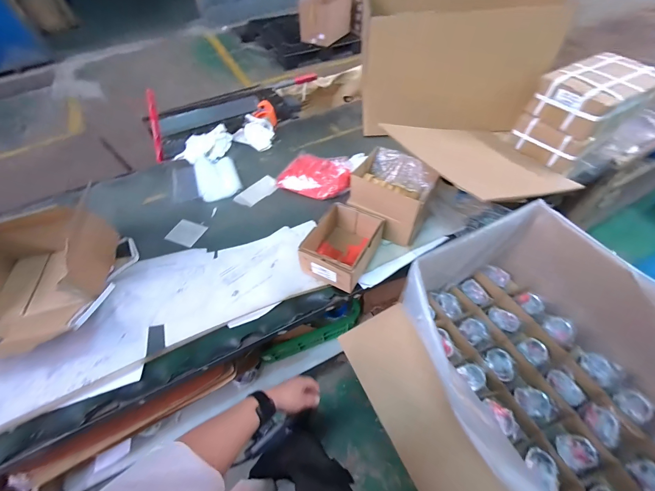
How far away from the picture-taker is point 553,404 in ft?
2.106

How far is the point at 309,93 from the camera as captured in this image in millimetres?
1620

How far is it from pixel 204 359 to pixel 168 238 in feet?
1.394

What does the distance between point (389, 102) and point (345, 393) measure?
48.30 inches

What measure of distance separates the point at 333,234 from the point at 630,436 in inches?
31.60

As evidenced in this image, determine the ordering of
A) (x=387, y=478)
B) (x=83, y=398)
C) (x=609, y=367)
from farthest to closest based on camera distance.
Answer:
(x=387, y=478), (x=609, y=367), (x=83, y=398)

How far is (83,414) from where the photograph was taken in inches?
23.36

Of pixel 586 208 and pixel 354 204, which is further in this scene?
pixel 586 208

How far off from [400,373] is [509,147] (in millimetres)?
890

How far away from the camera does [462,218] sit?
843mm

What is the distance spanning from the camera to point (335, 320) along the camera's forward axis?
3.355ft

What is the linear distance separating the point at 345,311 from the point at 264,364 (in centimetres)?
35.0

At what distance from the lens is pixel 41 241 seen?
2.687 feet

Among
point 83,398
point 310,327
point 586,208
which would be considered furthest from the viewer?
point 586,208

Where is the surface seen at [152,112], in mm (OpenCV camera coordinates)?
(-621, -472, 1003)

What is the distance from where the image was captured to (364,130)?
1.096 m

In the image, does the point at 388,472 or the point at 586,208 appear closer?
the point at 388,472

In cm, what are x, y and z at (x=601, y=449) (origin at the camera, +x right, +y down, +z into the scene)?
(57.2, 42.6, 59.0)

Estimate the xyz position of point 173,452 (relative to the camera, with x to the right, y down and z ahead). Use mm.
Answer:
(-178, 239, 326)

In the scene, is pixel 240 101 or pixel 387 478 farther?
pixel 240 101

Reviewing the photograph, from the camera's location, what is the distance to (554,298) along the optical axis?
765 mm

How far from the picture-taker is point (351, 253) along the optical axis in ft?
2.462

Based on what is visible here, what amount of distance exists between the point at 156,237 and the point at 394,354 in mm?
825
